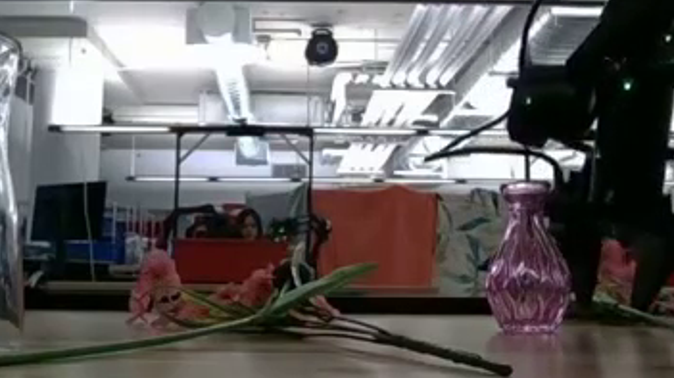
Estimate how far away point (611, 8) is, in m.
0.52
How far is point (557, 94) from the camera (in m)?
0.56
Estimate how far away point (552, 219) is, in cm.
50.7
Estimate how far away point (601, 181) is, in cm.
52.7
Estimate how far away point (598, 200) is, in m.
0.53
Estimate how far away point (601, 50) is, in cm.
52.5
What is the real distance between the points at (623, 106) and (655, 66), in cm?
4.0
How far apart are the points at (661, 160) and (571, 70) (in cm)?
11.5
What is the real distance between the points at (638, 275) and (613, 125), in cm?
13.3
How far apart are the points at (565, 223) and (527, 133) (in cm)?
11.1
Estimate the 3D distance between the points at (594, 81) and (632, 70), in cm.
3.4
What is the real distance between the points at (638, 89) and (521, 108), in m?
0.10
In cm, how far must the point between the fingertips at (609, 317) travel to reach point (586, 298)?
3.2
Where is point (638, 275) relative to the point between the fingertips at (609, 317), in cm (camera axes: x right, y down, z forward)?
2.9, -3.5, 0.8
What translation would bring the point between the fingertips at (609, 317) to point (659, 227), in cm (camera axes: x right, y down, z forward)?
4.1, -7.7, -0.4
